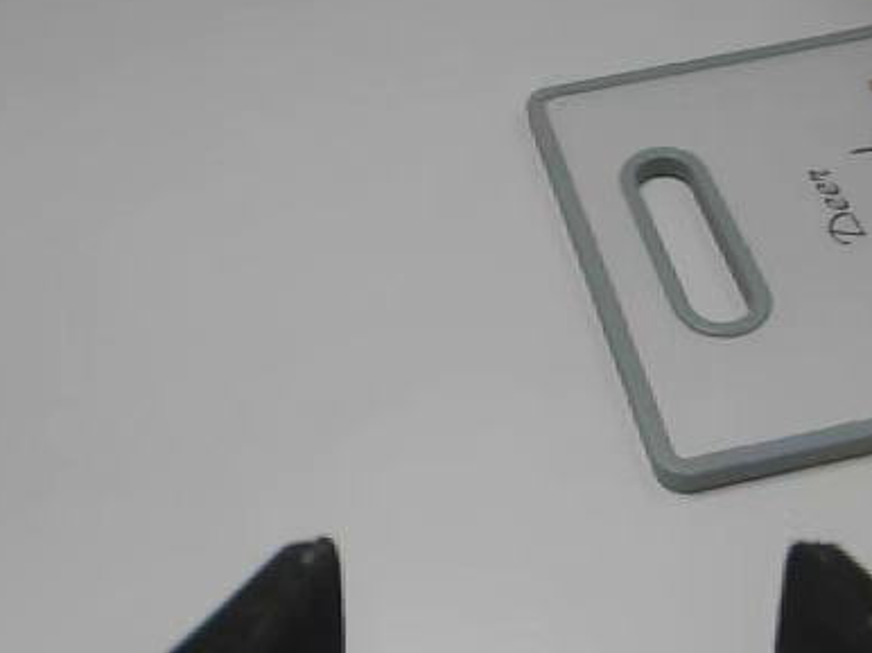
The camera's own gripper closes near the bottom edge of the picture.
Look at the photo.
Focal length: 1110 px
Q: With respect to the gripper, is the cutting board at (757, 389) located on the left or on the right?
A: Right
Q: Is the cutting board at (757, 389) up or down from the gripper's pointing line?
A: Down
